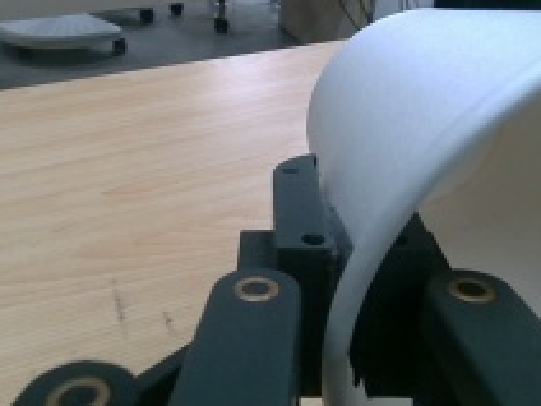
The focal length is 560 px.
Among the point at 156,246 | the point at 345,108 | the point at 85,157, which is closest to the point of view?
the point at 345,108

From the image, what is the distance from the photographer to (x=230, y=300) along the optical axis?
71mm

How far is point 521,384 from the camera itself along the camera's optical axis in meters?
0.057

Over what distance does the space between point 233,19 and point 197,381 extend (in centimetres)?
240.9

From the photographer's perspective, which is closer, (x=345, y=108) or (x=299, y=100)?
(x=345, y=108)

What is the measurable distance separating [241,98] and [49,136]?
0.519 feet

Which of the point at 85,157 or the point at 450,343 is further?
the point at 85,157

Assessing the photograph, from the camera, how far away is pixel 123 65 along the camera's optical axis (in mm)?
1911

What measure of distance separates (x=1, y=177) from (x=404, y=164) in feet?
1.165

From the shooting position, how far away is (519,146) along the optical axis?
17.1cm

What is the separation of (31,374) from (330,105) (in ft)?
0.622

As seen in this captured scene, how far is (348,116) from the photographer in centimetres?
11.6

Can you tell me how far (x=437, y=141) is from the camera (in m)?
0.070

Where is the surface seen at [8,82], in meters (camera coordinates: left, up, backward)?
(0.852, 0.392, -1.777)

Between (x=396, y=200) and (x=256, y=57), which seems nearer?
(x=396, y=200)

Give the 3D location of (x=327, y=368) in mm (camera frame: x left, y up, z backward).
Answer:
(-8, -23, -80)

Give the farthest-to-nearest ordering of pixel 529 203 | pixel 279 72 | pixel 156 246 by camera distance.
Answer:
1. pixel 279 72
2. pixel 156 246
3. pixel 529 203

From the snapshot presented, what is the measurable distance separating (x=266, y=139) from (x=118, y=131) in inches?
4.47

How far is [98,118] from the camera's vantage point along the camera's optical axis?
43.8cm

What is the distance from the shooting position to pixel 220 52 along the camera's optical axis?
203.5 cm

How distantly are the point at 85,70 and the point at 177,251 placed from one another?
1.735 m

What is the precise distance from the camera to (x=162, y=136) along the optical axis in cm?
41.7

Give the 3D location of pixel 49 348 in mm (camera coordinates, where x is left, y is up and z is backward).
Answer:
(103, -67, -261)
